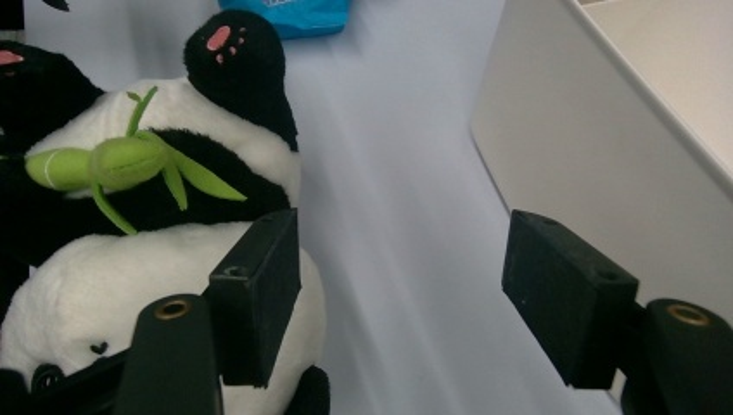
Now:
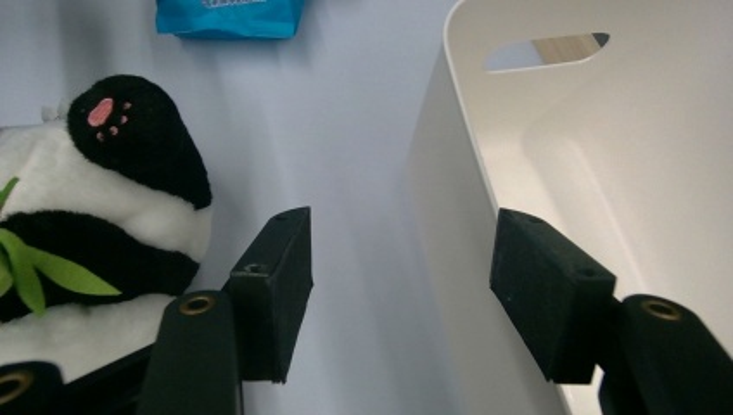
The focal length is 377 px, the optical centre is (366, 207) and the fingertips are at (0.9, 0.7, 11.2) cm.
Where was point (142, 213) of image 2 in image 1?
[249, 143]
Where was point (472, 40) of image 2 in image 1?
out of view
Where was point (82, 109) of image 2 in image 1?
[201, 38]
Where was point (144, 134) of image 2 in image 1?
[259, 51]
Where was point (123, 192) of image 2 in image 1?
[231, 124]
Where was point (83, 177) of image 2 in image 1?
[196, 109]
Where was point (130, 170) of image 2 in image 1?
[239, 101]
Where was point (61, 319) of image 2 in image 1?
[189, 229]
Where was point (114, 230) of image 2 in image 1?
[230, 154]
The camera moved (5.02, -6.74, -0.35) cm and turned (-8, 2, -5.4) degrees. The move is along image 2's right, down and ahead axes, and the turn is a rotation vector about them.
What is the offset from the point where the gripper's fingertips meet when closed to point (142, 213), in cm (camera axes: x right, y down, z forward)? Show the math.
Match in image 1: (249, 143)
Lens distortion: small
Corrected for the turn = (249, 143) rotated by (8, -2, 5.4) degrees = (239, 74)
Parallax in y = 74 - 213 = -139 px
Pixels from centre = 74 - 207 = -133 px
Depth = (focal length * move down - pixels from centre * move ahead) / parallax = (377 * (-6.74) - (-133) * (-0.35)) / (-139) = (-2540.98 - 46.55) / (-139) = -2587.53 / (-139) = 18.6 cm
Right of the camera = (x - centre x) * depth / focal length = (142 - 366) * 18.6 / 377 = -11.1 cm
Down from the camera = (y - centre y) * depth / focal length = (213 - 207) * 18.6 / 377 = 0.3 cm
Offset = (right, down, depth) - fingertips = (-11.1, 0.3, 18.6) - (0.9, 0.7, 11.2) = (-12.0, -0.4, 7.4) cm
Is that point where the fingertips would close? no
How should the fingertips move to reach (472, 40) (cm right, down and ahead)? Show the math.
Match in image 1: out of view, so can't triangulate
Estimated depth ~ 20.0 cm
Right of the camera = (x - centre x) * depth / focal length = (472 - 366) * 20.0 / 377 = 5.6 cm
Down from the camera = (y - centre y) * depth / focal length = (40 - 207) * 20.0 / 377 = -8.9 cm
Offset = (right, down, depth) - fingertips = (5.6, -8.9, 20.0) - (0.9, 0.7, 11.2) = (4.7, -9.6, 8.8) cm
Is that point where the fingertips would close? no
